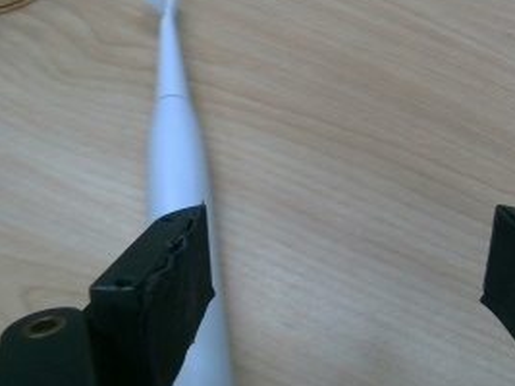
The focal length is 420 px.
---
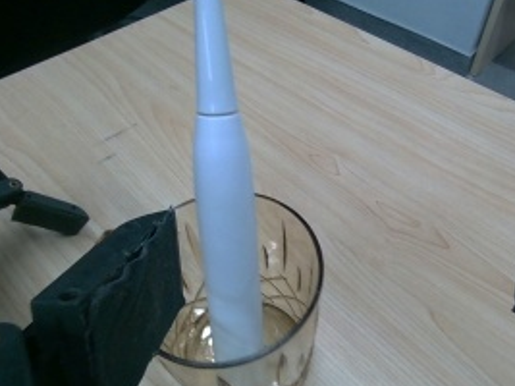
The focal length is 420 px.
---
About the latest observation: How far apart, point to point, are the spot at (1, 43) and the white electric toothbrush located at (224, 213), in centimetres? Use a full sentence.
The direct distance between the spot at (1, 43) and the white electric toothbrush located at (224, 213) works out to 141.5 cm.

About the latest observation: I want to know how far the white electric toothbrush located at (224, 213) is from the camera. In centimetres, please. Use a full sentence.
The white electric toothbrush located at (224, 213) appears at a camera distance of 16.7 cm.

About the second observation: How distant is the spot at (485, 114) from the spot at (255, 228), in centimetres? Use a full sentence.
Measured in 3D, the distance from the spot at (255, 228) to the spot at (485, 114) is 28.7 cm.

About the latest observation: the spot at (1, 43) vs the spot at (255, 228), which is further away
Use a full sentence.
Given the spot at (1, 43) and the spot at (255, 228), the farther one from the lens is the spot at (1, 43).

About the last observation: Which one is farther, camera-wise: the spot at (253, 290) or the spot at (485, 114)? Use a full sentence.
Of the spot at (253, 290) and the spot at (485, 114), the camera is farther from the spot at (485, 114).

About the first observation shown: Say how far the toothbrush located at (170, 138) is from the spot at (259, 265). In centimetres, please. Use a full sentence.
The straight-line distance between the toothbrush located at (170, 138) and the spot at (259, 265) is 6.2 cm.

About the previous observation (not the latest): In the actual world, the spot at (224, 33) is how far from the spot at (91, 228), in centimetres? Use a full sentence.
A straight line from the spot at (224, 33) to the spot at (91, 228) would be 11.9 cm long.

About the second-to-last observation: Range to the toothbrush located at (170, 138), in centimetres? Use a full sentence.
The camera depth at the toothbrush located at (170, 138) is 17.3 cm.

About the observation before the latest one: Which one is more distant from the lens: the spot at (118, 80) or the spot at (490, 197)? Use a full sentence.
Of the spot at (118, 80) and the spot at (490, 197), the one sitting further away is the spot at (118, 80).

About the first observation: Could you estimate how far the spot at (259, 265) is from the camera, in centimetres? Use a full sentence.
The camera is separated from the spot at (259, 265) by 16.7 cm.

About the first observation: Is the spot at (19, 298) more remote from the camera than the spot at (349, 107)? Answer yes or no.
No

